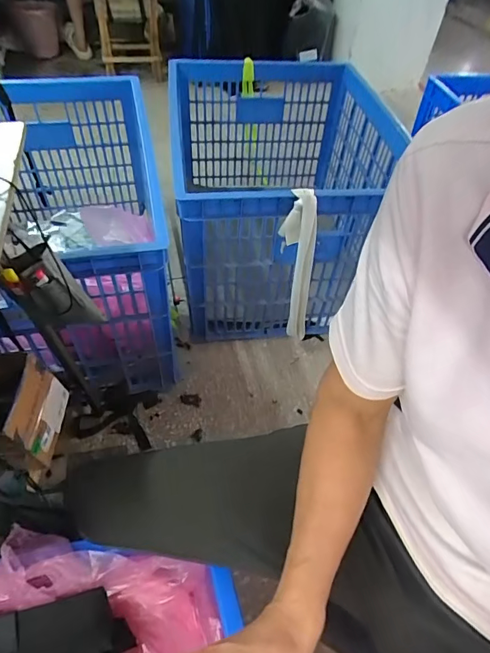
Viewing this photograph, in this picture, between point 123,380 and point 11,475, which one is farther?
point 123,380

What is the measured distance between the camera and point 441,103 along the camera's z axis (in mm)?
1368

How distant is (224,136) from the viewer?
1596 millimetres

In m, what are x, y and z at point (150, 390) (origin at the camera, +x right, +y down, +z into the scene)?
(-0.252, 0.170, 1.127)

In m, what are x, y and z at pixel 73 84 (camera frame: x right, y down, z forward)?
(-0.481, -0.677, 1.184)

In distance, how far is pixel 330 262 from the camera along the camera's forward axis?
1.086 meters

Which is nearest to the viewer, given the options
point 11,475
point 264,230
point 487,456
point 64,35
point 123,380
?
point 487,456

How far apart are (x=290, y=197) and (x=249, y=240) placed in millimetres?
142

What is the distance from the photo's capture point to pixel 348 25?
7.103ft

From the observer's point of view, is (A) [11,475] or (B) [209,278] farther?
(B) [209,278]

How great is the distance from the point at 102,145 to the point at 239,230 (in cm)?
70.9

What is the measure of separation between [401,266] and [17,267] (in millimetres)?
600

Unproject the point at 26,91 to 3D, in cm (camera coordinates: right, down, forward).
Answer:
(-60.0, -64.5, 116.1)

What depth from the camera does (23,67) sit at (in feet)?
7.212

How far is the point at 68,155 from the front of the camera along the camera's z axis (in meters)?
1.361

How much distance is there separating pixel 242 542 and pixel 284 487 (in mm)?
74

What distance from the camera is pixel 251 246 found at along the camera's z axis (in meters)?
1.018

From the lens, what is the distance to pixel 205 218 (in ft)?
3.020

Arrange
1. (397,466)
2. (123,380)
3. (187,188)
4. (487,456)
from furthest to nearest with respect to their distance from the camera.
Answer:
1. (187,188)
2. (123,380)
3. (397,466)
4. (487,456)

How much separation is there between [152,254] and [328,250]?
462 mm

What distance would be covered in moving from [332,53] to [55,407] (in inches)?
97.13

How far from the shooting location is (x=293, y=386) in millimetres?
1174
